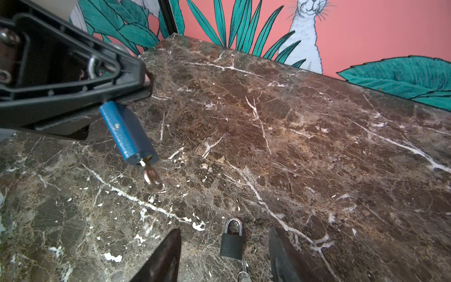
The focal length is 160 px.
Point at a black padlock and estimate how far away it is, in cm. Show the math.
Pixel: (231, 241)
Edges: (222, 236), (243, 239)
Apparent size = √((243 - 222)² + (239 - 236)²) = 21 px
True size ≈ 3.1 cm
Distance from the camera = focal length · true size / apparent size = 160 · 3.1 / 21 = 23.6 cm
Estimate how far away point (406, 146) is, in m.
0.29
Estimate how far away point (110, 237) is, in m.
0.26
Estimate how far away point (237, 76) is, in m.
0.46
